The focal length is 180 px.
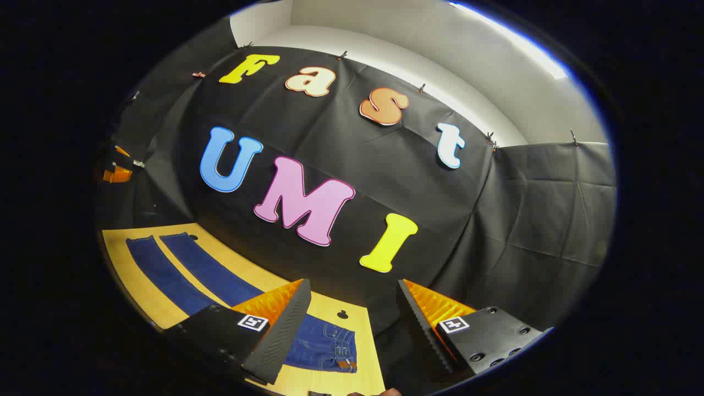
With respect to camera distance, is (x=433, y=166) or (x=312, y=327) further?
(x=433, y=166)

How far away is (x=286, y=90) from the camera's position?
24.56 inches

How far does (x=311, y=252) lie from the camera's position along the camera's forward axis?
27.68 inches

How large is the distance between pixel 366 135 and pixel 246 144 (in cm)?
49.9

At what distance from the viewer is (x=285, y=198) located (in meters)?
0.662

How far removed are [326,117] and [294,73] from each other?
0.376 meters

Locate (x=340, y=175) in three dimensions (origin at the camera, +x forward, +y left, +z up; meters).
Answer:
(0.659, 0.048, 0.115)

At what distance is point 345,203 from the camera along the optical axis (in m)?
0.669

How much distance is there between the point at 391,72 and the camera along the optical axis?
671 millimetres

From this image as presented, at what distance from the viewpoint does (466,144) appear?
0.668 m

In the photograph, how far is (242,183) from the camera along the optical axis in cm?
64.3

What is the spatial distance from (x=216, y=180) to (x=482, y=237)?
48.28 inches

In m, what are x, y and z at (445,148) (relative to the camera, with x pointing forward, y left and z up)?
(0.660, -0.402, 0.268)

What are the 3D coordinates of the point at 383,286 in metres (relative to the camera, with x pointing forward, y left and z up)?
(0.737, -0.145, -0.453)

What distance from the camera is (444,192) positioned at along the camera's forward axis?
0.677 meters

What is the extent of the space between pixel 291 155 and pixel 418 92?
0.682 metres

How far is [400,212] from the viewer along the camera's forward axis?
67.0 cm

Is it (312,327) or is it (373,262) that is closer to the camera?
(312,327)

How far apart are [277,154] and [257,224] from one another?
1.136ft

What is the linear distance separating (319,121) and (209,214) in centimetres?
72.3
